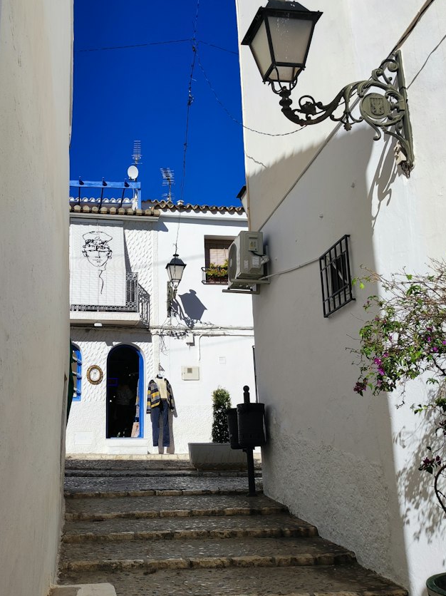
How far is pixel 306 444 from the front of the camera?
612 centimetres

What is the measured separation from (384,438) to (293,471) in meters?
2.11

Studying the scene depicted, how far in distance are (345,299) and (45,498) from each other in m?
2.56

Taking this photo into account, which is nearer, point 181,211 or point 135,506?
point 135,506

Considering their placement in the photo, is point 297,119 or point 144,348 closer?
point 297,119

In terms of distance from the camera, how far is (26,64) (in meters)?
2.58

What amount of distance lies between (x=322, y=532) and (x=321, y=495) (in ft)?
0.92

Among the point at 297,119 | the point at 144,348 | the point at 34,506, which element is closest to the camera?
the point at 34,506

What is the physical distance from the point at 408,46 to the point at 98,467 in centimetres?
890

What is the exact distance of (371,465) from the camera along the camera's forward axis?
4.70m

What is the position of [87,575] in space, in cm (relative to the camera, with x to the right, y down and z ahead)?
(-88, 180, 460)

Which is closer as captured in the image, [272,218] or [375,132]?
[375,132]

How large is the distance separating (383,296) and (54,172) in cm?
223

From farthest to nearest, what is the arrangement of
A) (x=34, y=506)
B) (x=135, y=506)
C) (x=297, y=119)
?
(x=135, y=506) → (x=297, y=119) → (x=34, y=506)

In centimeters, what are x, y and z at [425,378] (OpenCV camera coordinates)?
(116, 46, 415)

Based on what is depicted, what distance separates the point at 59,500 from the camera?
5054 millimetres

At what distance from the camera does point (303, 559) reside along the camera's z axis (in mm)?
4963

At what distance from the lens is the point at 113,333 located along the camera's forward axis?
685 inches

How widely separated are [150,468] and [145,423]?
19.6 ft

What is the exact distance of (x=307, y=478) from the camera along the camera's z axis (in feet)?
19.9

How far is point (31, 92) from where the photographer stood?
2767 millimetres

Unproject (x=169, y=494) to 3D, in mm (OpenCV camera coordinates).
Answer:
(-559, 2031, 7338)

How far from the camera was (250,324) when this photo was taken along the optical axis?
17.8 metres
